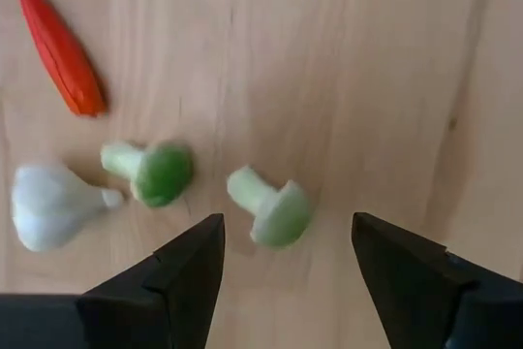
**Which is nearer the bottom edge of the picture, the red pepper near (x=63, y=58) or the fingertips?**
The fingertips are closer to the bottom edge than the red pepper near (x=63, y=58).

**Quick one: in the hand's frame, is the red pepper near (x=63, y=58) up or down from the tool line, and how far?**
Move the gripper 5.7 centimeters up.

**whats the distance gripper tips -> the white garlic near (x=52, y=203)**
Estimated at 8.6 centimeters.

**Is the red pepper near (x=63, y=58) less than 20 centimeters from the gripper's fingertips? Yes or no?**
yes

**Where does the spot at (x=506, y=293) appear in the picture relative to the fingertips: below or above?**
In the picture, the spot at (x=506, y=293) is below the fingertips.

